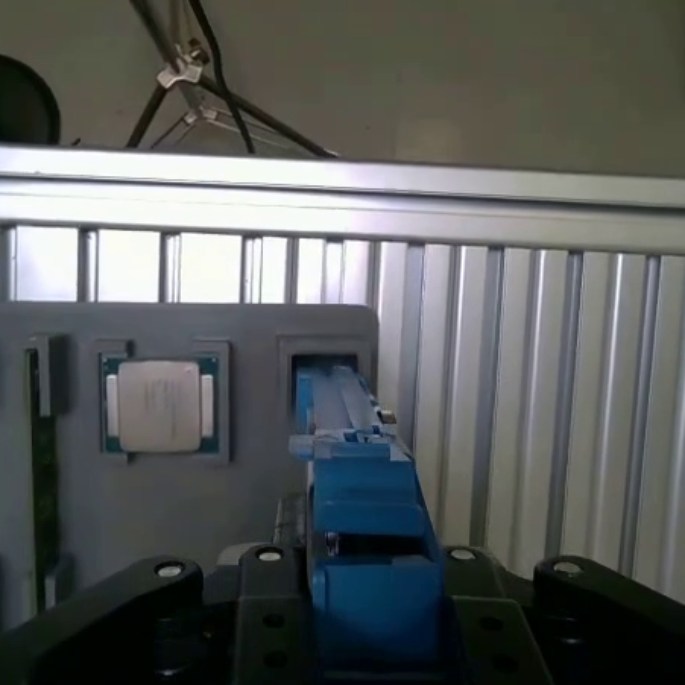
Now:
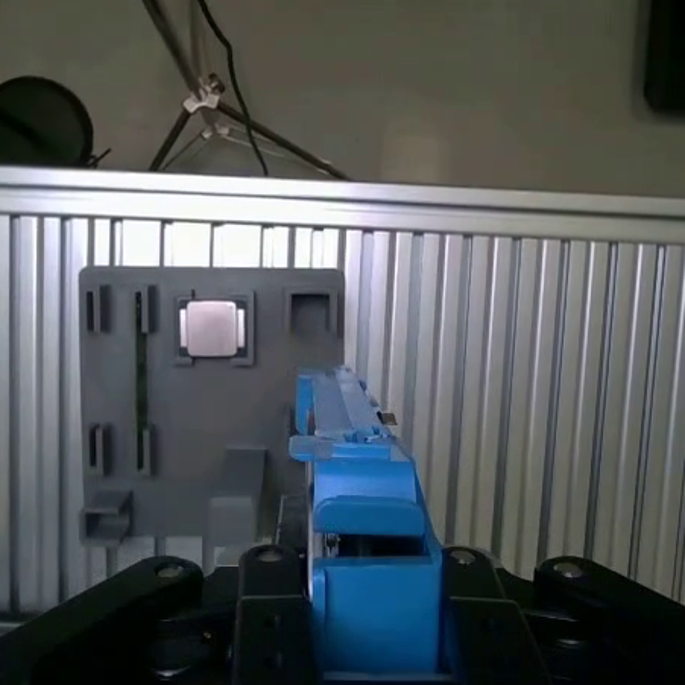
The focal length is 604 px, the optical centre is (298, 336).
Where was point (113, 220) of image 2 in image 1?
[0, 228]
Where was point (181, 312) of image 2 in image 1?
[109, 379]
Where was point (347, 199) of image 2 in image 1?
[380, 193]
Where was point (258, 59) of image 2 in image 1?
[252, 34]
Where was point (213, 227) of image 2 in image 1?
[165, 236]
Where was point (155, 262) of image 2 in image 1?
[71, 294]
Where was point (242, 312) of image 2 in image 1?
[209, 379]
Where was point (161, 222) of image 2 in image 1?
[81, 229]
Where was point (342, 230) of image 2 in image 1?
[373, 242]
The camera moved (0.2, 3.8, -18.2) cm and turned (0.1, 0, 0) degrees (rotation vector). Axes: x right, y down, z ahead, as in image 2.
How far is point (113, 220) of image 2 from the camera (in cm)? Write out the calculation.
In image 1: (0, 228)
Lens distortion: small
Corrected for the turn = (0, 228) rotated by (-0.1, 0, 0) degrees = (0, 229)
Disparity in x = 0 - 113 = -113 px
Pixels from centre = 0 - 298 = -298 px
Depth = (focal length * move right - pixels from centre * move ahead) / disparity = (604 * 0.2 - (-298) * (-18.2)) / (-113) = (120.8 - 5423.6) / (-113) = -5302.8 / (-113) = 46.9 cm
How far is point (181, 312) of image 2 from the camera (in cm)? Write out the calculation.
In image 1: (109, 379)
Lens distortion: small
Corrected for the turn = (109, 379) rotated by (-0.1, 0, 0) degrees = (109, 380)
Disparity in x = 109 - 181 = -72 px
Pixels from centre = 109 - 298 = -189 px
Depth = (focal length * move right - pixels from centre * move ahead) / disparity = (604 * 0.2 - (-189) * (-18.2)) / (-72) = (120.8 - 3439.8) / (-72) = -3319 / (-72) = 46.1 cm
